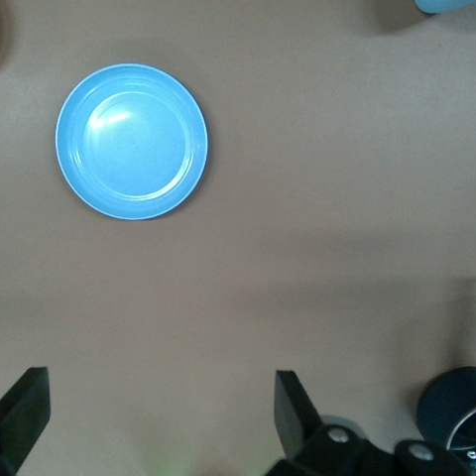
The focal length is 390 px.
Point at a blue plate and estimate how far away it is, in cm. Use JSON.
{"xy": [132, 138], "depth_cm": 51.2}
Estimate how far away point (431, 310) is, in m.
0.569
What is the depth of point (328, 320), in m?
0.573
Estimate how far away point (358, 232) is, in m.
0.544
